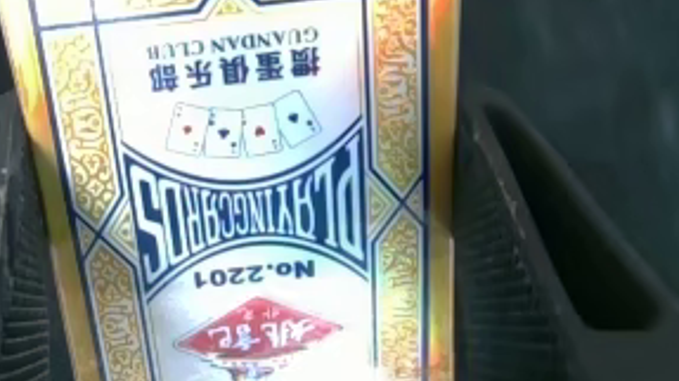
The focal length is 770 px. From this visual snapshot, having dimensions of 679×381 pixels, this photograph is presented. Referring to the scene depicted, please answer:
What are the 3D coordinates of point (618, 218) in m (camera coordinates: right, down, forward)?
(0.082, 0.008, 0.254)

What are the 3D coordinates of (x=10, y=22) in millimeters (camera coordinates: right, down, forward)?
(-42, -21, 91)

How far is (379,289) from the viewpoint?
11.7 cm

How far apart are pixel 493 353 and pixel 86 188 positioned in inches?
2.21

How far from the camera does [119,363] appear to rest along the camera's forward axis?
11.4cm

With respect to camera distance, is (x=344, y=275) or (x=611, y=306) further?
(x=344, y=275)

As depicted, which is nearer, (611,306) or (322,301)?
(611,306)

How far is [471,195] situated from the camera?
0.107 metres

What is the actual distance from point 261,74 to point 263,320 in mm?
38

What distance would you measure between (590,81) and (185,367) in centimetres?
17.1

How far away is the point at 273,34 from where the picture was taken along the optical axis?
0.097 m

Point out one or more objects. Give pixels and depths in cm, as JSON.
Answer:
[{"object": "flat beige printed box", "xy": [237, 171], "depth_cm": 10.4}]

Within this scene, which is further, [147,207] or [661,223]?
[661,223]

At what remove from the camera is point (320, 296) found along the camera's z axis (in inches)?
4.54

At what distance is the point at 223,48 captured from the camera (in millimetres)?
97

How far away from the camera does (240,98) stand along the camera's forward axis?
10.0 centimetres

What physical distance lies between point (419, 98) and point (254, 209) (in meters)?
0.027

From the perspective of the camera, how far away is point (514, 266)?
0.094 meters
